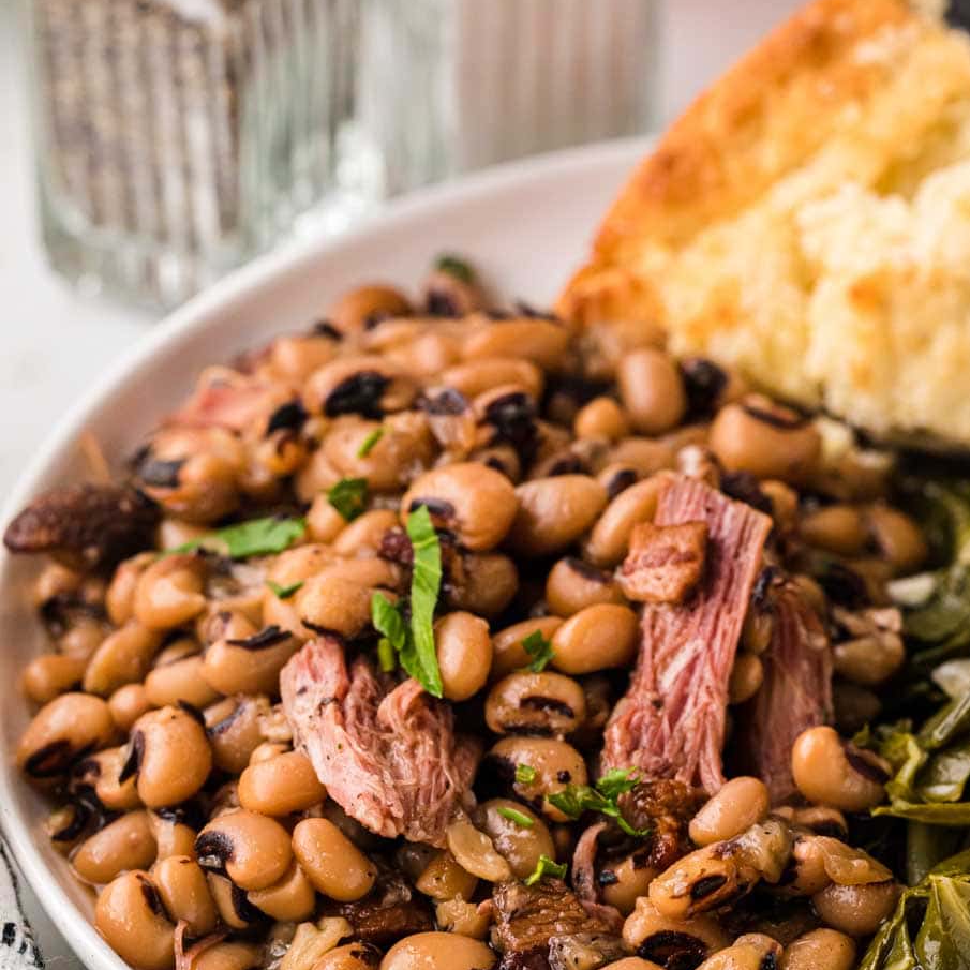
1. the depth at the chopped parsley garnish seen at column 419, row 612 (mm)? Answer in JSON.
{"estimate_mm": 466}
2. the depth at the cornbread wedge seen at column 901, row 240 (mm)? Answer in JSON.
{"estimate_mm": 536}
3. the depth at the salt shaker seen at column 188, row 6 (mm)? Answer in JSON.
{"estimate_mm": 571}
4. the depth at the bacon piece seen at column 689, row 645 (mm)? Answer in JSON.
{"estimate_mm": 470}
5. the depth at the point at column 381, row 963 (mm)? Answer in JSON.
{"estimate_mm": 445}
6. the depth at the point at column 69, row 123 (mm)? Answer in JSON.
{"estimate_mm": 580}
